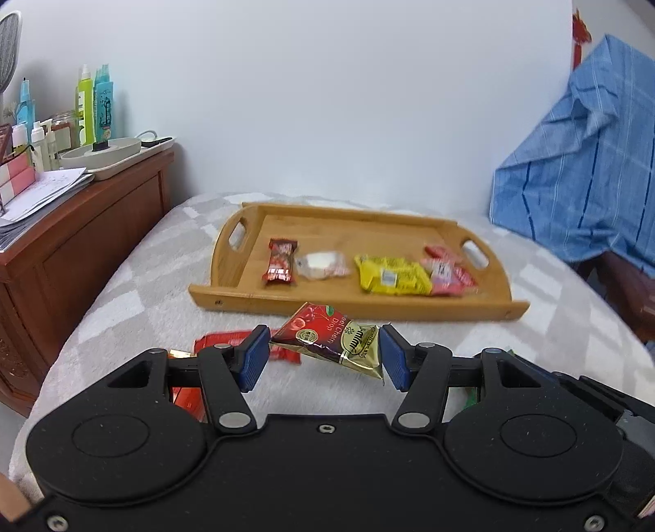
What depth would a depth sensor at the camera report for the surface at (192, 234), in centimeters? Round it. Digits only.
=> 47
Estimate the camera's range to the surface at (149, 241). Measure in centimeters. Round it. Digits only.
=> 45
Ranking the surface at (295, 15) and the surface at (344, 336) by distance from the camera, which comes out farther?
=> surface at (295, 15)
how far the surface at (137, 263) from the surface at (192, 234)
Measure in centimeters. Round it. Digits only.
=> 11
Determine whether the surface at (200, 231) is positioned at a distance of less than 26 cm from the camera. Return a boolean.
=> false
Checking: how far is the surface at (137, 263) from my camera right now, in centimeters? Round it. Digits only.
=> 39
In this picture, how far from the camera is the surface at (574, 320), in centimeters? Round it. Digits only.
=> 33
